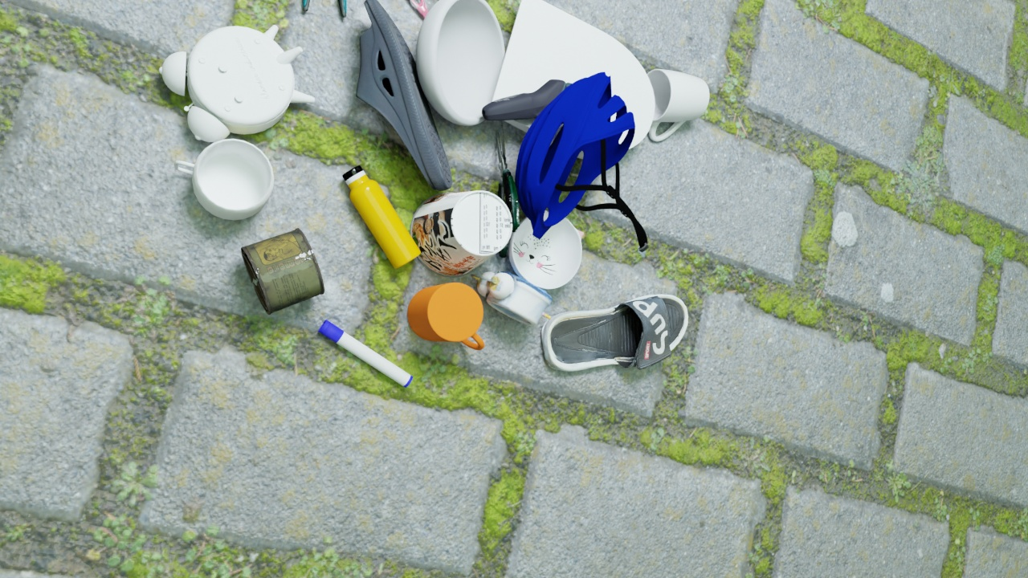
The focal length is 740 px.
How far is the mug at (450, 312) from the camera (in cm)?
100.8
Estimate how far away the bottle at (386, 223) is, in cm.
100.1
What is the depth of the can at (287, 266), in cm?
92.3
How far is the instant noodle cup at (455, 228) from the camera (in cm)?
100.9
